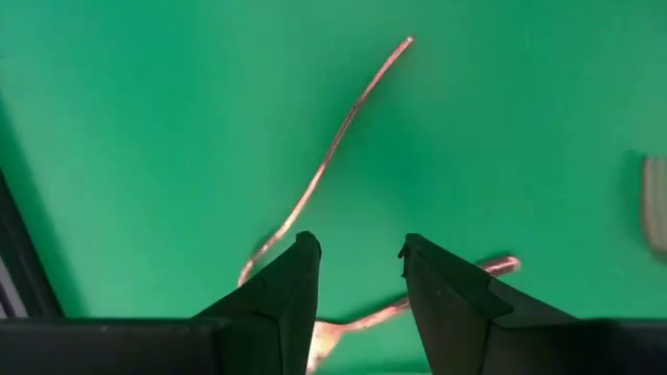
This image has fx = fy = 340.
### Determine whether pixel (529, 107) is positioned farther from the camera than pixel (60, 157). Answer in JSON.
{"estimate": false}

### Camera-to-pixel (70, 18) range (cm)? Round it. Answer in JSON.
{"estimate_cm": 17}

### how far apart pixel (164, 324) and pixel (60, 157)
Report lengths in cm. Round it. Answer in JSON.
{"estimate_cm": 21}

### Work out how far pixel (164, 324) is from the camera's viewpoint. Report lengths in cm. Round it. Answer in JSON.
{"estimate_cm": 4}

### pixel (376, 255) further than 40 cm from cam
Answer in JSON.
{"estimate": false}

